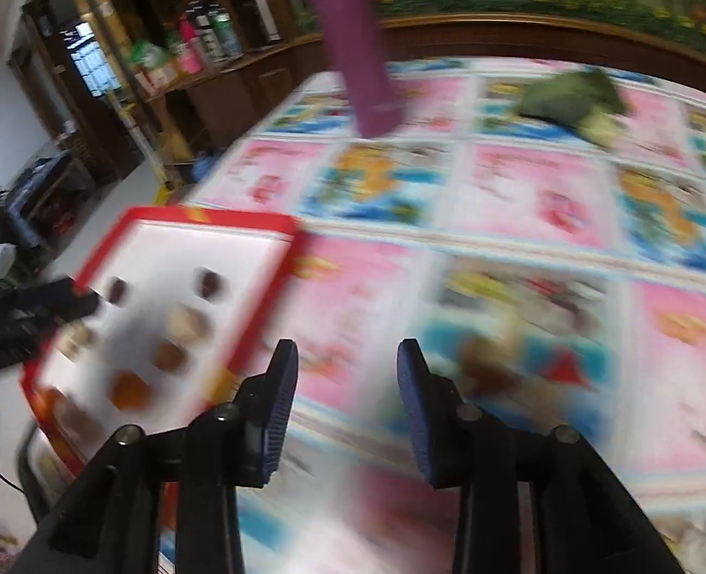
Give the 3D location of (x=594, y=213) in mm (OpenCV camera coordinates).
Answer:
(189, -54, 208)

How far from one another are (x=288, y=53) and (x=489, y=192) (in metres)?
1.291

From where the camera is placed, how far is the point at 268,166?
36.5 centimetres

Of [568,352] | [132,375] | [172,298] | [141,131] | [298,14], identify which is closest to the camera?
[568,352]

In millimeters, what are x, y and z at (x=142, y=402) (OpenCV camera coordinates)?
(-151, 87, 198)

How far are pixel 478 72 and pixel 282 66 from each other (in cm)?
111.8

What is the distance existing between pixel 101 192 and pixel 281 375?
13.654ft

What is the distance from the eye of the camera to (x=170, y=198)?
1892 mm

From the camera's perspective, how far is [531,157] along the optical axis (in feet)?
0.868

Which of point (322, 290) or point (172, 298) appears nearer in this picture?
point (322, 290)

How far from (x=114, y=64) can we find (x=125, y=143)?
5.740 feet

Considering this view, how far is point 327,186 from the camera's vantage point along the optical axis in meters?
0.312

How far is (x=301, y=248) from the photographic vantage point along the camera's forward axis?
258 mm

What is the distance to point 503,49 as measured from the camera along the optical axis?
80.3 centimetres

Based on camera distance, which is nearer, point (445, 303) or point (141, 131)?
point (445, 303)

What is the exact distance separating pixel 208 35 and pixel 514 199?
1.732m

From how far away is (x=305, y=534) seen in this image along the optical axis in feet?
0.461

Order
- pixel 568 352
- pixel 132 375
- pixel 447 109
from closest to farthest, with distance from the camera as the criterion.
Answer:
pixel 568 352 → pixel 132 375 → pixel 447 109

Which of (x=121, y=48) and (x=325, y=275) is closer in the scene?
(x=325, y=275)

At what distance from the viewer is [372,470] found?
0.156 m

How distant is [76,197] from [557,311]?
14.934 ft

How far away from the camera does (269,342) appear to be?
0.730ft

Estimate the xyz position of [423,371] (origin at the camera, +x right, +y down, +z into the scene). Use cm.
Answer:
(2.1, 2.5, 9.7)
